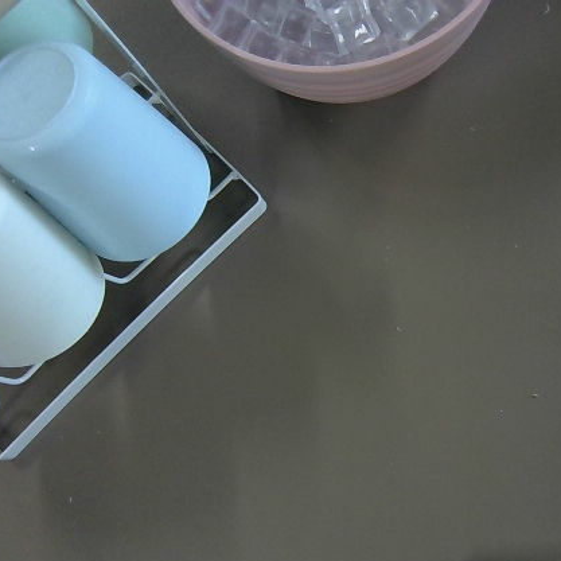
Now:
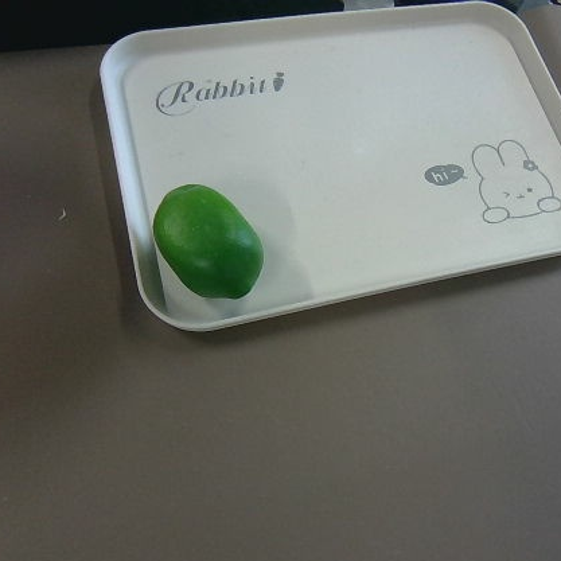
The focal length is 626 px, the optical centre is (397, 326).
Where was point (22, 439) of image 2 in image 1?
[524, 199]
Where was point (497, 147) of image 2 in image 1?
out of view
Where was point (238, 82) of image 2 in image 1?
out of view
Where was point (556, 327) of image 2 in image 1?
out of view
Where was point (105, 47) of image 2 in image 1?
out of view
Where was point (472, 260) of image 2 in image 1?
out of view
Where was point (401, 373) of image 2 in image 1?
out of view
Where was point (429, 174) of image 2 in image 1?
out of view
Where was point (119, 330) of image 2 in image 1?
out of view
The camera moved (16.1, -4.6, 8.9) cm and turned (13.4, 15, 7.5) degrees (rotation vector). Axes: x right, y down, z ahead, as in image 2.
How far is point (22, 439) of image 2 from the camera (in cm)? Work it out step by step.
In image 1: (524, 199)
Lens distortion: small
Corrected for the turn = (524, 199) rotated by (-13.4, -15, -7.5) degrees = (350, 344)
Parallax in x = 350 - 22 = 328 px
Pixels from centre = 350 - 397 = -47 px
Depth = (focal length * move right - pixels from centre * move ahead) / parallax = (626 * 16.1 - (-47) * 8.9) / 328 = (10078.6 - (-418.3)) / 328 = 10496.9 / 328 = 32.0 cm
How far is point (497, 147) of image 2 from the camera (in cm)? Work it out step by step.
In image 1: out of view, so can't triangulate
Depth by eye ~ 44.3 cm
